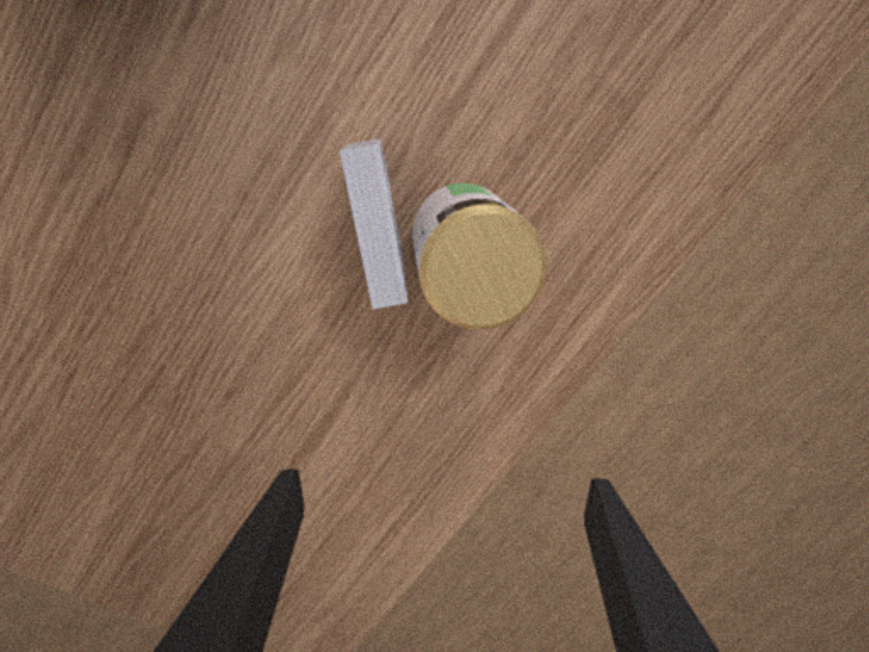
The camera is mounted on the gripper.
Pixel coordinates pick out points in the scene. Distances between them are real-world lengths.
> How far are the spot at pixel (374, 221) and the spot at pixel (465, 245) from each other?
60 mm
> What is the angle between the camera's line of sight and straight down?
22 deg
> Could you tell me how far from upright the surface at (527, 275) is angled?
90 deg
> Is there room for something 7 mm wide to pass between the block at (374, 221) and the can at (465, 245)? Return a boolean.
true
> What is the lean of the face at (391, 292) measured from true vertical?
90 deg
